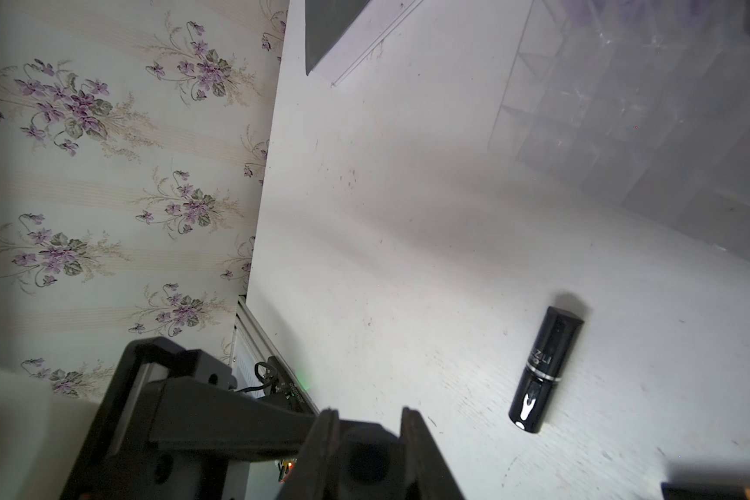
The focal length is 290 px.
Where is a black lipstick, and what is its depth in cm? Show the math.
Position in the image: (560, 324)
Opposite edges: (519, 426), (567, 311)
Span in pixels = √((567 - 519)² + (426 - 311)²) = 125 px
Physical span ≈ 7.8 cm
Distance from the camera = focal length · physical span / span in pixels = 290 · 7.8 / 125 = 18.1 cm
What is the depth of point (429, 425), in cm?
26.4
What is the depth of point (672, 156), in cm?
15.2
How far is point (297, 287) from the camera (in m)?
0.461
